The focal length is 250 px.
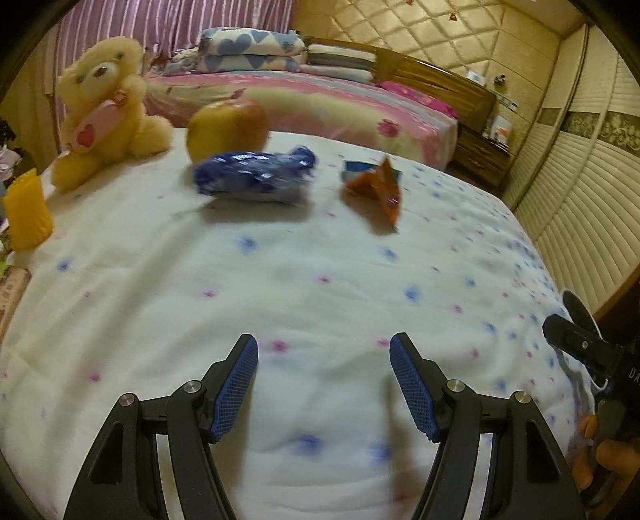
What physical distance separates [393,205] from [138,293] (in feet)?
0.753

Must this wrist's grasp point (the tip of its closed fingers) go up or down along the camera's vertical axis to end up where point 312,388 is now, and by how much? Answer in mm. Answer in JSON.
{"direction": "down", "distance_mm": 24}

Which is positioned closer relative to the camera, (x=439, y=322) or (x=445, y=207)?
(x=439, y=322)

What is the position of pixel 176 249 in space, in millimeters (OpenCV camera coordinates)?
(-108, -18, 158)

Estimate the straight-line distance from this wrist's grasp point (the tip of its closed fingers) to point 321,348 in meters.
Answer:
0.008

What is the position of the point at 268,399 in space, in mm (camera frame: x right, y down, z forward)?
(-28, 62, 111)

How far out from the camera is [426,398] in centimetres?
7.1

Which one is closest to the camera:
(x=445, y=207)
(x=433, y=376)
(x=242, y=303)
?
(x=433, y=376)

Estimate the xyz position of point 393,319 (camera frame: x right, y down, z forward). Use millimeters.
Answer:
(46, 30, 158)

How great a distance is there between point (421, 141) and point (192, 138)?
0.588 meters

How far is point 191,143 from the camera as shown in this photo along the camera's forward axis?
0.198 m

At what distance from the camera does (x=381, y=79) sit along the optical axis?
1844 millimetres

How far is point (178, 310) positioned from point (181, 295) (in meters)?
0.011

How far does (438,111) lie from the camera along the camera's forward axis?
4.652 feet

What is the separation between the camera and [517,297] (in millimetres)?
200

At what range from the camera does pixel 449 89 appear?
5.244ft

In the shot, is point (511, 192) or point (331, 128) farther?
point (511, 192)

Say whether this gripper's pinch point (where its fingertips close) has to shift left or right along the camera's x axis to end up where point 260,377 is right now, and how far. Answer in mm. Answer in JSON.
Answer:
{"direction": "left", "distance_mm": 32}

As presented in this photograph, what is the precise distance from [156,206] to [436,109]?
2.017 m

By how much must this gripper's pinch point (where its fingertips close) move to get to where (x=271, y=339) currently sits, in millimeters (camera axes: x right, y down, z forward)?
(-29, 1, 2)

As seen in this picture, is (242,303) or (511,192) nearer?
(242,303)

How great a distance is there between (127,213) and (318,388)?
0.734 feet

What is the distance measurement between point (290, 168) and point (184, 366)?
0.525ft

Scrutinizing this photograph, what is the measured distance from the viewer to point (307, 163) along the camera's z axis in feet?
0.627

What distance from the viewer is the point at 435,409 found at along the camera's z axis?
6.6cm

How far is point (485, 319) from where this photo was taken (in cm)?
17.3

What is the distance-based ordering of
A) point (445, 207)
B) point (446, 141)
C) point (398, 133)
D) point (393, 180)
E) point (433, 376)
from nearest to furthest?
point (433, 376)
point (393, 180)
point (445, 207)
point (398, 133)
point (446, 141)
